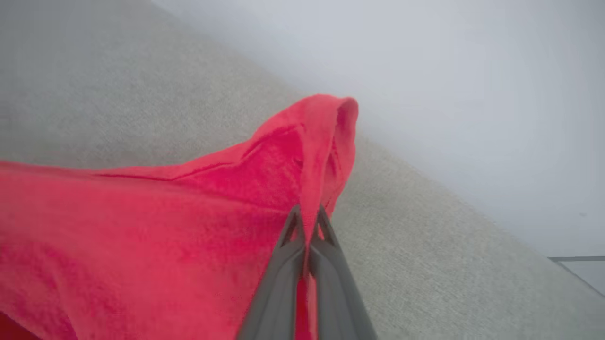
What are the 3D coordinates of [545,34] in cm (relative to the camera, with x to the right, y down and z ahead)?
(21.7, -12.2, 19.7)

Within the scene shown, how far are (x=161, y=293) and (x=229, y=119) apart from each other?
0.18m

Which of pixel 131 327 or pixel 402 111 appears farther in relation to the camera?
pixel 402 111

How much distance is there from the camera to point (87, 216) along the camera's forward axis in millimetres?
218

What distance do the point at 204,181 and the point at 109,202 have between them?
3.62 inches

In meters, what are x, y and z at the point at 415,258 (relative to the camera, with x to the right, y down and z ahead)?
(0.111, 0.087, 0.230)

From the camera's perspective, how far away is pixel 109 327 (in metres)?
0.18

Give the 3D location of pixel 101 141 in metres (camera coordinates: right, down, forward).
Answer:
(-0.210, -0.030, 0.242)

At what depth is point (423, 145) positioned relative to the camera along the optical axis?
38.2 cm

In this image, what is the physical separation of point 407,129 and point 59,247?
445mm

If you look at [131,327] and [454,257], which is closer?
[131,327]

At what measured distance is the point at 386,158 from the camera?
0.28 metres

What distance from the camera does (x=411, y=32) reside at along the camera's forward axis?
0.26 m

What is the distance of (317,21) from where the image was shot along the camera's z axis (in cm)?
30.2

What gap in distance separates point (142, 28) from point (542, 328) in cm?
59.7

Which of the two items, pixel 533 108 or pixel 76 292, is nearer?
pixel 76 292

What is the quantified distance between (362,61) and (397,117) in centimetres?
10.6

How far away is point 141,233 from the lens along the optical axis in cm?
21.8

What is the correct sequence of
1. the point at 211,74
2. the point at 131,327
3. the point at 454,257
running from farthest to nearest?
the point at 211,74 > the point at 454,257 > the point at 131,327

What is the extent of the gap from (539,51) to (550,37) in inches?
0.60

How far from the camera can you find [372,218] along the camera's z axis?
0.24 meters

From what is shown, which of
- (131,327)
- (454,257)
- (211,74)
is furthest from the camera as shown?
(211,74)

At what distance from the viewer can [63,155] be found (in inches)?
9.17
